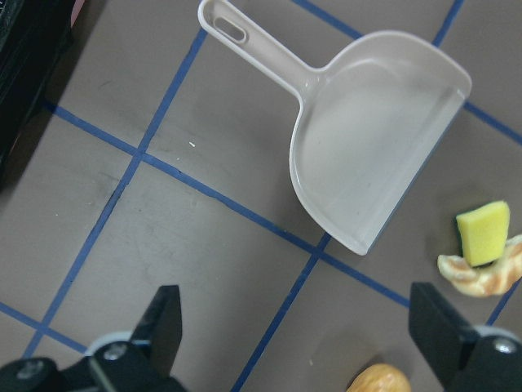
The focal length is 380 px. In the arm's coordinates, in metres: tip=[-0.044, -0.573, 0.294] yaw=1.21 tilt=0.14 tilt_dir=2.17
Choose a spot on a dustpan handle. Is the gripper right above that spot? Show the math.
Dustpan handle: pixel (222, 20)
Going straight down, the gripper lands at: (262, 205)
Offset right in the image ~ -0.040 m
Offset up in the image ~ 0.196 m
Image right, in the arm's axes = (cos(yaw), sin(yaw)) = (cos(1.21), sin(1.21)) = (0.353, 0.936)
Image up, in the arm's axes = (-sin(yaw), cos(yaw)) = (-0.936, 0.353)
Move = offset right * image right + offset up * image up = -0.040 * (0.353, 0.936) + 0.196 * (-0.936, 0.353) = (-0.198, 0.032) m
New position = tip + move = (-0.044, -0.573) + (-0.198, 0.032) = (-0.242, -0.541) m
Length of the move = sqrt((-0.198)**2 + 0.032**2) = 0.201 m
Lined up (within 0.02 m)? 0.201 >= 0.02, so no
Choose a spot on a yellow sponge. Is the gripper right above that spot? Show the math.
Yellow sponge: pixel (483, 226)
Going straight down, the gripper lands at: (262, 205)
Offset right in the image ~ 0.251 m
Offset up in the image ~ -0.026 m
Image right, in the arm's axes = (cos(yaw), sin(yaw)) = (cos(1.21), sin(1.21)) = (0.353, 0.936)
Image up, in the arm's axes = (-sin(yaw), cos(yaw)) = (-0.936, 0.353)
Move = offset right * image right + offset up * image up = 0.251 * (0.353, 0.936) + (-0.026) * (-0.936, 0.353) = (0.113, 0.226) m
New position = tip + move = (-0.044, -0.573) + (0.113, 0.226) = (0.069, -0.347) m
Length of the move = sqrt(0.113**2 + 0.226**2) = 0.253 m
Lined up (within 0.02 m)? 0.253 >= 0.02, so no
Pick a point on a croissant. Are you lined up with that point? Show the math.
Croissant: pixel (492, 279)
Going straight down, the gripper lands at: (262, 205)
Offset right in the image ~ 0.268 m
Offset up in the image ~ -0.091 m
Image right, in the arm's axes = (cos(yaw), sin(yaw)) = (cos(1.21), sin(1.21)) = (0.353, 0.936)
Image up, in the arm's axes = (-sin(yaw), cos(yaw)) = (-0.936, 0.353)
Move = offset right * image right + offset up * image up = 0.268 * (0.353, 0.936) + (-0.091) * (-0.936, 0.353) = (0.180, 0.219) m
New position = tip + move = (-0.044, -0.573) + (0.180, 0.219) = (0.136, -0.354) m
Length of the move = sqrt(0.180**2 + 0.219**2) = 0.283 m
Lined up (within 0.02 m)? 0.283 >= 0.02, so no
